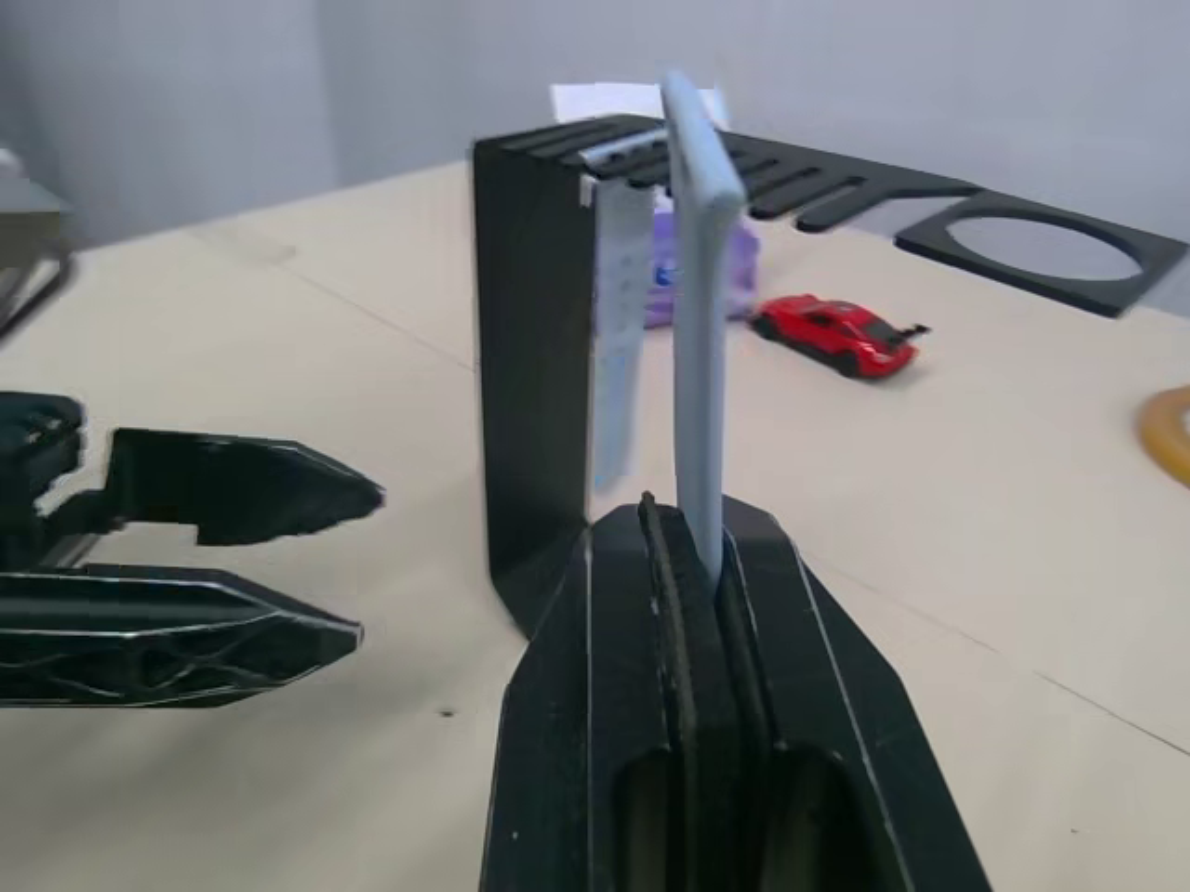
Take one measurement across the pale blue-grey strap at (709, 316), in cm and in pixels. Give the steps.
Physical size ≈ 4.6 cm
Endpoints: (702, 105), (719, 579)
Apparent size = √((719 − 702)² + (579 − 105)²) = 474 px
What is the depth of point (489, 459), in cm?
24.0
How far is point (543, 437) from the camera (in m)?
0.22
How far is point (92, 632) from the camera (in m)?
0.12
